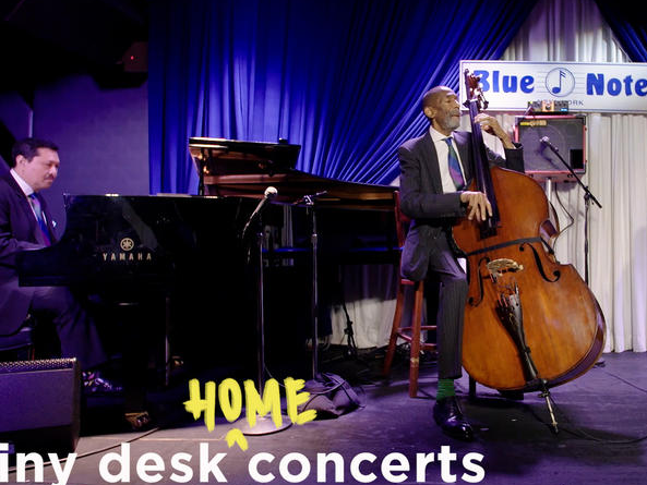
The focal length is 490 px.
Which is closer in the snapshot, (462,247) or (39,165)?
(462,247)

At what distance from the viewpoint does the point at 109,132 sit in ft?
14.1

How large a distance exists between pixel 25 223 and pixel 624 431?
301 cm

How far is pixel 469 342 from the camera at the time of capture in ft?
6.79

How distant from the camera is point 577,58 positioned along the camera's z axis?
3889mm

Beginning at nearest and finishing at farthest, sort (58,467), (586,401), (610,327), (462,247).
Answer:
1. (58,467)
2. (462,247)
3. (586,401)
4. (610,327)

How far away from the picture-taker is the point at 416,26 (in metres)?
3.96

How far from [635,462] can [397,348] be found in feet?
6.78

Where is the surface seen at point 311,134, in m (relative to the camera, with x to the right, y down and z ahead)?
(-0.10, -0.89, 4.01)

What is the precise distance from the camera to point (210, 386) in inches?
100

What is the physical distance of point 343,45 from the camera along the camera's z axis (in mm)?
4001

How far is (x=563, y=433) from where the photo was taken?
6.77 ft

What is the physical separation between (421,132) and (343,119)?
649 mm

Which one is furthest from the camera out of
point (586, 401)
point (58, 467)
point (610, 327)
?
point (610, 327)

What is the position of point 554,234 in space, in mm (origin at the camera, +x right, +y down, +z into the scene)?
(1004, -33, 2110)

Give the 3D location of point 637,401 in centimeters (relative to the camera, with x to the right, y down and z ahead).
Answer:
(162, 82, 250)

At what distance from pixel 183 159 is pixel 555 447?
335 cm

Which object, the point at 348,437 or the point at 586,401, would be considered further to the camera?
the point at 586,401

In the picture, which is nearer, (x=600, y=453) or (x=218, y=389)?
(x=600, y=453)

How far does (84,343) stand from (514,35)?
3.77 metres

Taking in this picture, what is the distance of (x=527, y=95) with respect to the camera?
3801 mm

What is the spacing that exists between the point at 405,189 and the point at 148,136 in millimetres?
2634

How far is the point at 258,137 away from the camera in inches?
158
